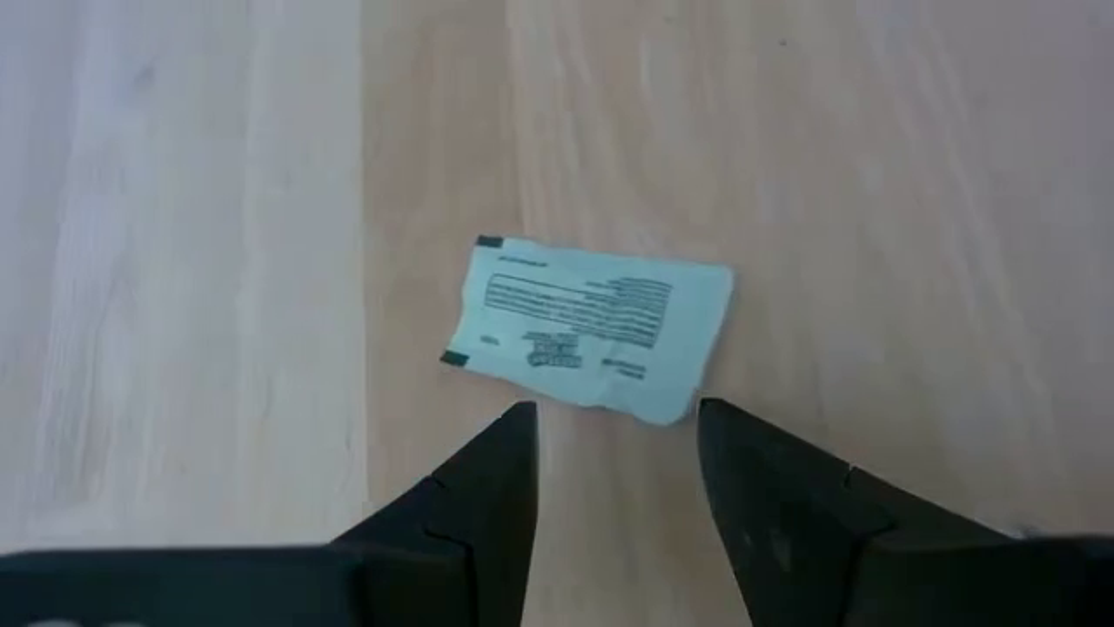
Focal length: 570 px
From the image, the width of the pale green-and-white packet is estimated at three centimetres.
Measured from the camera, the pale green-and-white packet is thirteen centimetres away.
